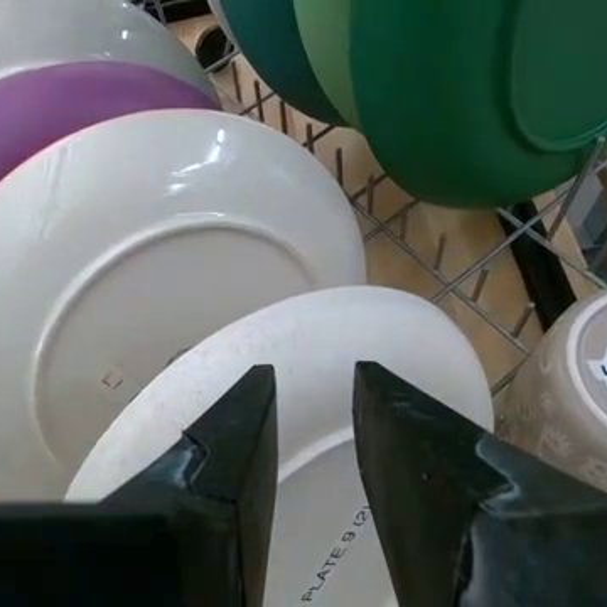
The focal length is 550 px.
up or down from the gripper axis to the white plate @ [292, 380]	down
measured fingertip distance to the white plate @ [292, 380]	6 centimeters
